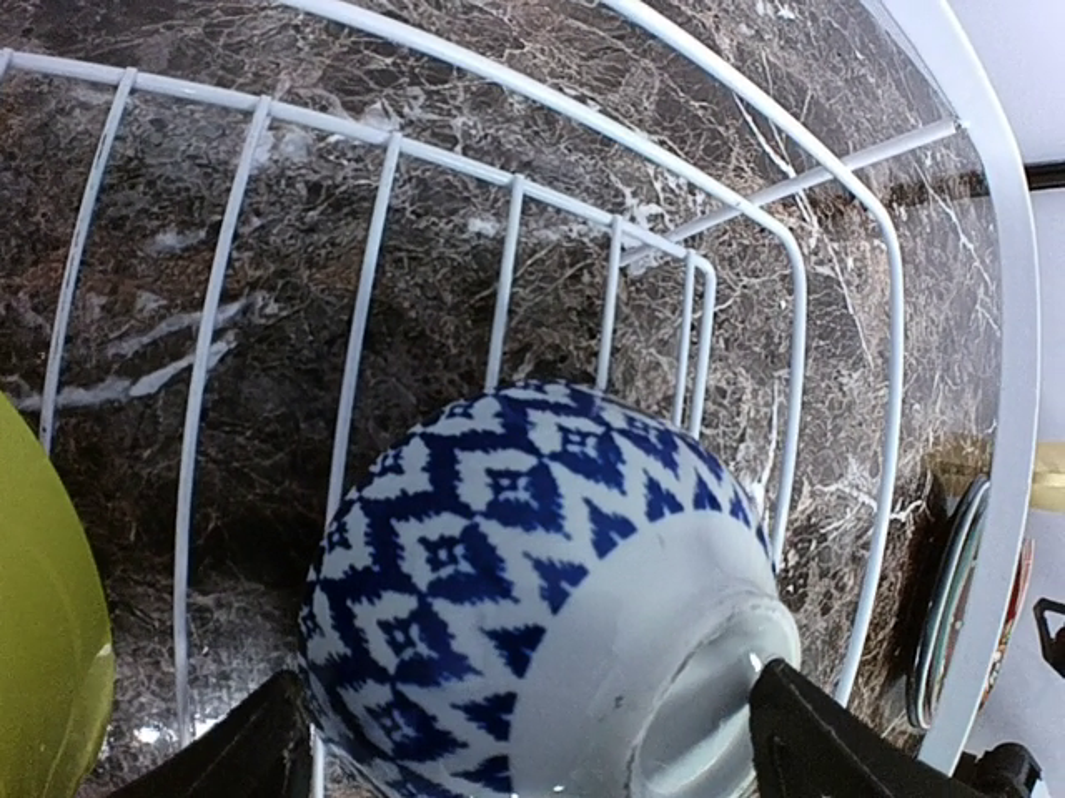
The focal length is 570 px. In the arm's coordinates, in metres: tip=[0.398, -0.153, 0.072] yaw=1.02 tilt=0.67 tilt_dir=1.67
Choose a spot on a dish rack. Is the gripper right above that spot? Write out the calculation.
Dish rack: at (926, 29)
Where the gripper would land: (532, 703)
Offset right in the image: about 0.044 m
Offset up in the image: about 0.116 m
Image right, in the arm's axes = (cos(yaw), sin(yaw)) = (cos(1.02), sin(1.02)) = (0.523, 0.852)
Image up, in the arm's axes = (-sin(yaw), cos(yaw)) = (-0.852, 0.523)
Move = offset right * image right + offset up * image up = 0.044 * (0.523, 0.852) + 0.116 * (-0.852, 0.523) = (-0.076, 0.098) m
New position = tip + move = (0.398, -0.153) + (-0.076, 0.098) = (0.322, -0.055) m
Length of the move = sqrt((-0.076)^2 + 0.098^2) = 0.124 m
Lined up (within 0.02 m)? 0.124 >= 0.02, so no
